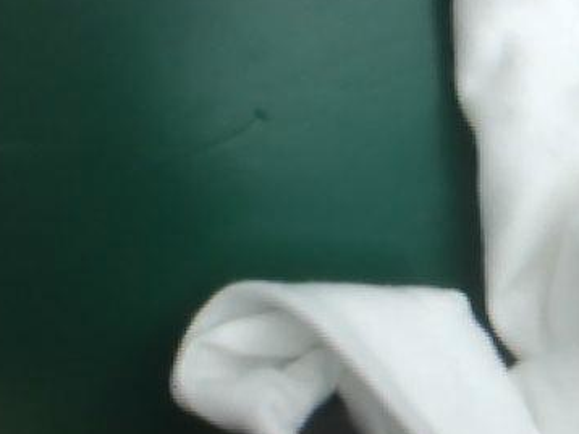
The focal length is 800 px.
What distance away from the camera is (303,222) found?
112mm

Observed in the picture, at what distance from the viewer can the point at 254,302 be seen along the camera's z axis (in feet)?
0.354

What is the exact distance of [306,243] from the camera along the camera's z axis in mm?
113

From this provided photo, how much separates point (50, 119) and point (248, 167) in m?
0.026

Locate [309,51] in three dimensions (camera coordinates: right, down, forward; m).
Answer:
(0.003, -0.022, 0.105)

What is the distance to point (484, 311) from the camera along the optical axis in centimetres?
12.3

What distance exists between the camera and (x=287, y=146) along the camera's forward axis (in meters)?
0.108

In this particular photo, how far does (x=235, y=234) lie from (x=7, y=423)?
41 mm

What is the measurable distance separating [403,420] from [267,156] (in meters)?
0.040

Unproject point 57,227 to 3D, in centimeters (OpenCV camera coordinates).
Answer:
(-3.0, 0.1, 10.4)

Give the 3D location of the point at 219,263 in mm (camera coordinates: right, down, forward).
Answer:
(-10, 6, 111)

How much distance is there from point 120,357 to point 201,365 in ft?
0.040

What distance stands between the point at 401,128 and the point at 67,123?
0.045 meters

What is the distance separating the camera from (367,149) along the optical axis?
0.364ft

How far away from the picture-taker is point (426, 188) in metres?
0.115

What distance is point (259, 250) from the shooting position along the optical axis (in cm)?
11.1

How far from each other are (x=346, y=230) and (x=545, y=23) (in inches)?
1.52

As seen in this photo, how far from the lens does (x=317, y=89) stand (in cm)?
10.7
